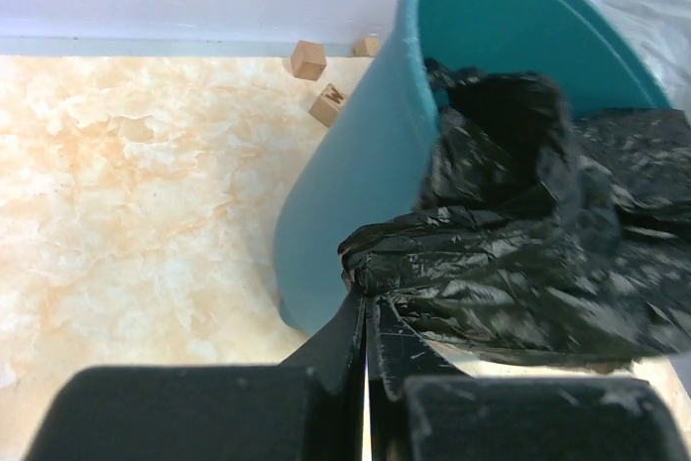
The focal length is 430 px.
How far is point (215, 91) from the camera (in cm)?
44.2
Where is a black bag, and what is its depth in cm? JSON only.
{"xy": [551, 263], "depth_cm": 13.9}
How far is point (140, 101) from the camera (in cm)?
39.8
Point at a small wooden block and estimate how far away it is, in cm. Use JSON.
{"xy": [309, 54], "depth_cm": 48.9}
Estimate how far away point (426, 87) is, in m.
0.16
